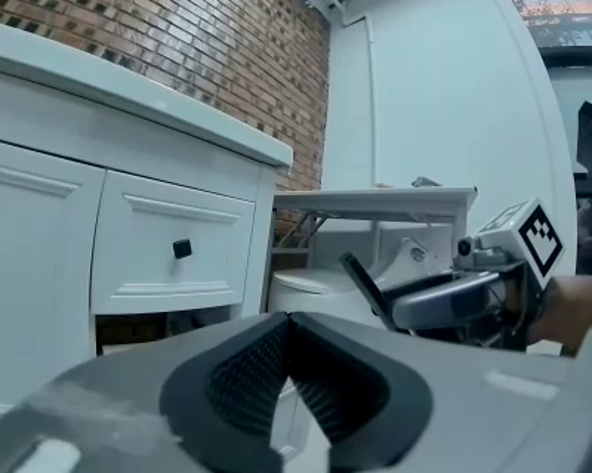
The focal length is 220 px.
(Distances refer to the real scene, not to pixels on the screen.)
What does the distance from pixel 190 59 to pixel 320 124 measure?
2.998 feet

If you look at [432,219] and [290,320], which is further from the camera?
[432,219]

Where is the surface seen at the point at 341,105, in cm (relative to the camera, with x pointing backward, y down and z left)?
(-134.1, -87.6, -32.2)

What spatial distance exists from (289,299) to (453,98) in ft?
4.233

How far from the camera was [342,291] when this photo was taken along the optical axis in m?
0.739

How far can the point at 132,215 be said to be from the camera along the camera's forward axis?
292mm

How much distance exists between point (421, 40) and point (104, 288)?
1.832m

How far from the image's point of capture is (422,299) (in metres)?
0.170

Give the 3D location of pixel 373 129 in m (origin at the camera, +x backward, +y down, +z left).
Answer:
(-1.192, -0.618, -0.471)

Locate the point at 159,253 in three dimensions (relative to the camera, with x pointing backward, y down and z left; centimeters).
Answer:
(-33.4, 3.4, 22.4)

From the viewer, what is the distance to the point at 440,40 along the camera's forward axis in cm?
91.6

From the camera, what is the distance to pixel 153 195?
309 millimetres

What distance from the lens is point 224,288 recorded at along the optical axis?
0.439 meters

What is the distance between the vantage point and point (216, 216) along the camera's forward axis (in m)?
0.403

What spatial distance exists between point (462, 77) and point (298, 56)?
987 millimetres

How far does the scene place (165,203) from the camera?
32.5cm

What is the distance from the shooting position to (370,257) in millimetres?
1188

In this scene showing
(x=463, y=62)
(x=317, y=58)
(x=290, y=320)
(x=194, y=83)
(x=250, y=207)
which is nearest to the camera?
(x=290, y=320)

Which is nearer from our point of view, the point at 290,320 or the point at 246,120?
the point at 290,320

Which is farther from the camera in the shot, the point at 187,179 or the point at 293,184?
the point at 293,184

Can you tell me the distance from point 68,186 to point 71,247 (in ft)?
0.282

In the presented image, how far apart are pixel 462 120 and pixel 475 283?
3.941ft

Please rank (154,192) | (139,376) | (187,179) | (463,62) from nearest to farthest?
(139,376)
(154,192)
(187,179)
(463,62)
